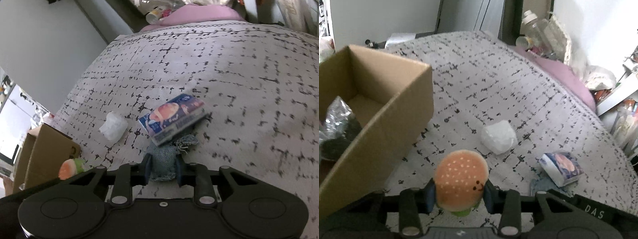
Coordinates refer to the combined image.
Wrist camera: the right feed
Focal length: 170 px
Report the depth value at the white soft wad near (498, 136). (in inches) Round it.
Somewhere near 9in.
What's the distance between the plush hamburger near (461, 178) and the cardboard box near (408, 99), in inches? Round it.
roughly 3in
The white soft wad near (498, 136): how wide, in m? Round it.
0.05m wide.
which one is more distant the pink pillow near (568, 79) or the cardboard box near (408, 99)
I'd go with the pink pillow.
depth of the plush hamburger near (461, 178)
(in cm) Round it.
12cm, roughly.
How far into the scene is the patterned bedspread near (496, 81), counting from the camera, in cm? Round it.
Around 31cm.
